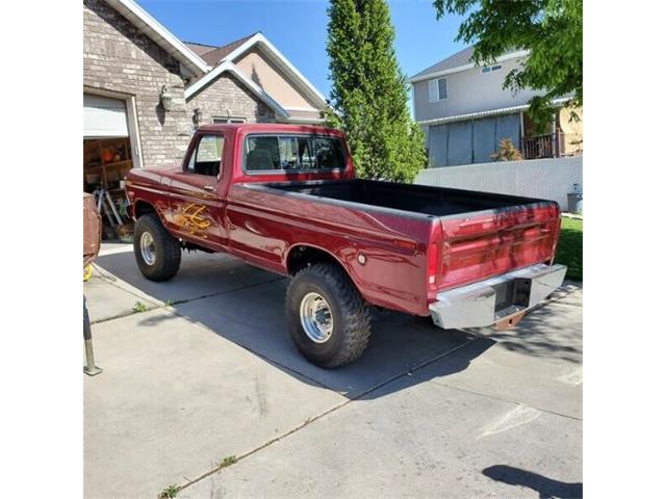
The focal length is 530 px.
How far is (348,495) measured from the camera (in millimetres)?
2812

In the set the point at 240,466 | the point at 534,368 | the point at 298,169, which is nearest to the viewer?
the point at 240,466

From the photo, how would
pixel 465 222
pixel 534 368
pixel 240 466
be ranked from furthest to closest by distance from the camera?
pixel 534 368 → pixel 465 222 → pixel 240 466

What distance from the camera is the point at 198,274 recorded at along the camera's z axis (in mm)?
7426

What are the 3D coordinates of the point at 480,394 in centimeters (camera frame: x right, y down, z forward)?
(111, 109, 396)

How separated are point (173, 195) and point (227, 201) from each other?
121 cm

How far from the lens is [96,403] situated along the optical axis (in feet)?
12.6

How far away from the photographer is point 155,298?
6340mm

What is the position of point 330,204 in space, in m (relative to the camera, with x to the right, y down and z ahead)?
(-0.02, -0.36, 4.17)

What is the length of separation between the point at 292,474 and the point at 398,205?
3.53 meters

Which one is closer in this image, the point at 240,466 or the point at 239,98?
the point at 240,466

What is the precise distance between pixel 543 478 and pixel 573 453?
0.36 m

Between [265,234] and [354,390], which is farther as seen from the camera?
[265,234]

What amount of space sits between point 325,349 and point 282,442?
1078mm

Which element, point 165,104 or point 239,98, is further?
point 239,98

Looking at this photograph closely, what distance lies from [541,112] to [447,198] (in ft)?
9.13

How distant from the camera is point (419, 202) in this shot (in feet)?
18.8

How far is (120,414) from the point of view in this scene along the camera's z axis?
12.2 ft

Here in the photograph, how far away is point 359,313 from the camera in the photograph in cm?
415

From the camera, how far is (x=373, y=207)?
392cm

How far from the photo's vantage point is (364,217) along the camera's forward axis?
3.87m

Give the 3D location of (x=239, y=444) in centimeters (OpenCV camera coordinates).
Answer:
(-58, 123, 331)

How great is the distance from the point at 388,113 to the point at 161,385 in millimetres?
8679
